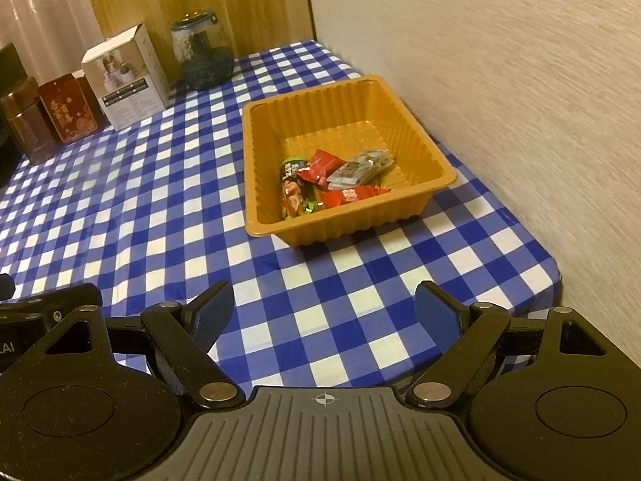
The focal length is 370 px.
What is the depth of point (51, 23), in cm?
117.9
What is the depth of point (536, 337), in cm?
7.7
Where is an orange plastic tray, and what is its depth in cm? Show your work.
Pixel: (428, 150)
Edge pixels: (244, 183), (429, 137)
Span in the image = √((429 - 244)² + (183 - 137)²) = 191 px
Actual span ≈ 21.4 cm
Distance from the camera = focal length · actual span / span in the image = 370 · 21.4 / 191 = 41.5 cm
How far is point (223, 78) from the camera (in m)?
0.756
